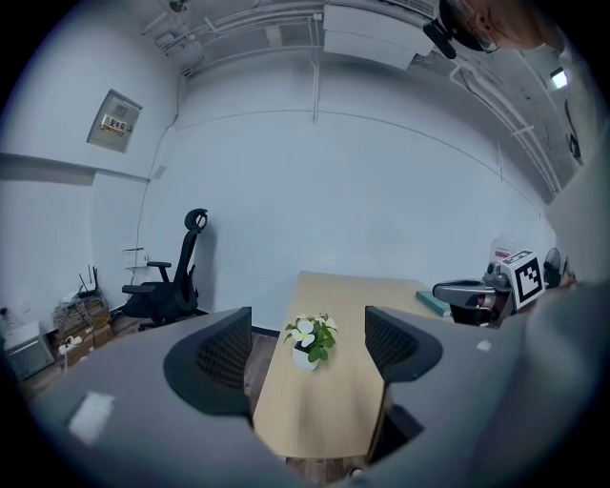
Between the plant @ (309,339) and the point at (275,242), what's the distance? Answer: 89.9 cm
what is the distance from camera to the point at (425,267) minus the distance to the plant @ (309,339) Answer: 77.6 cm
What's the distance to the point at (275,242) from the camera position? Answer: 110.6 cm
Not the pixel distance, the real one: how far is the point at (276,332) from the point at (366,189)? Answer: 147.1 cm
